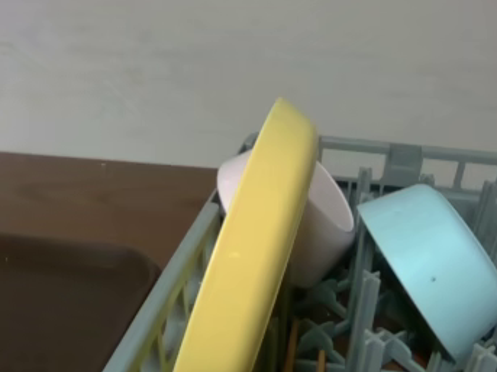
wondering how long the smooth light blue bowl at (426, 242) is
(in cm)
10.0 centimeters

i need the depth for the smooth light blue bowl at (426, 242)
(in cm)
26.6 centimeters

